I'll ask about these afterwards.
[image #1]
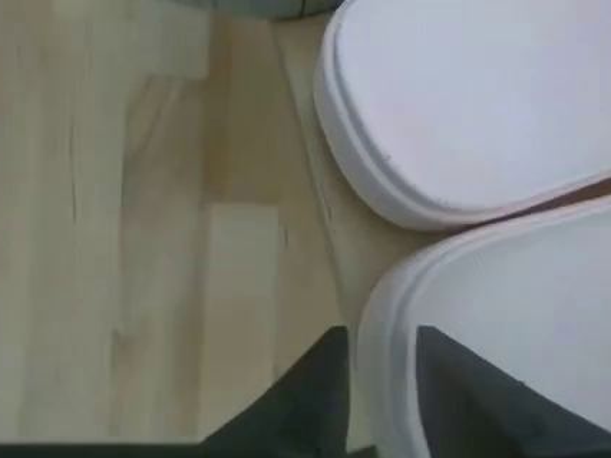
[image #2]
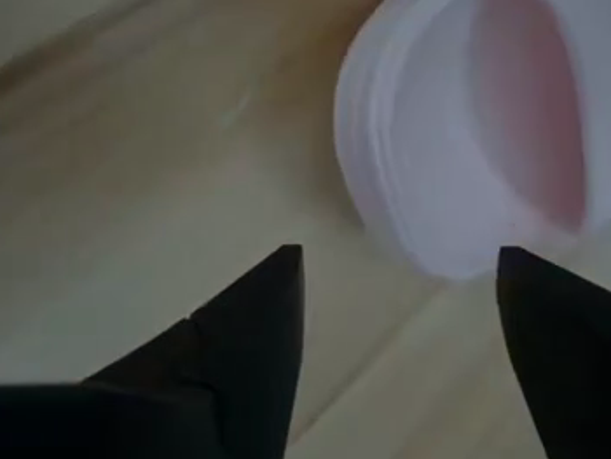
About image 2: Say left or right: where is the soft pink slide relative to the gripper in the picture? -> right
